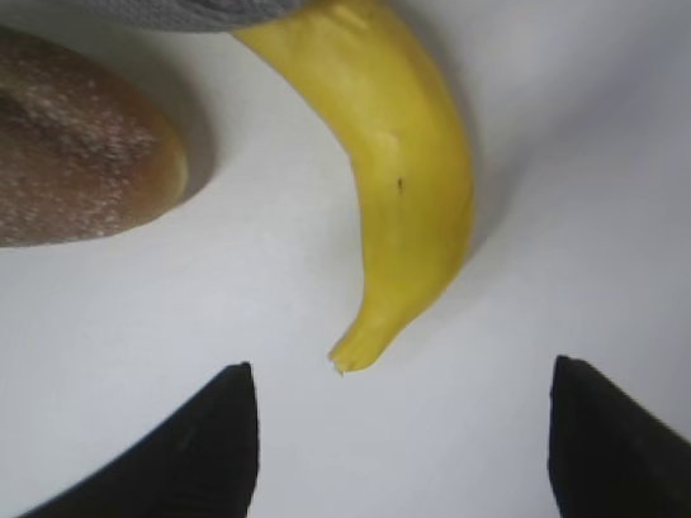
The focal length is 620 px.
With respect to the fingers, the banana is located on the left.
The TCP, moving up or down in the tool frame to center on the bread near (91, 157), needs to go 33 millimetres up.
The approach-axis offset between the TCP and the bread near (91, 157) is 66 millimetres.
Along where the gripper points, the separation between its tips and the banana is 80 millimetres.
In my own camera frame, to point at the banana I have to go up.
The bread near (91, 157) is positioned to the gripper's left.
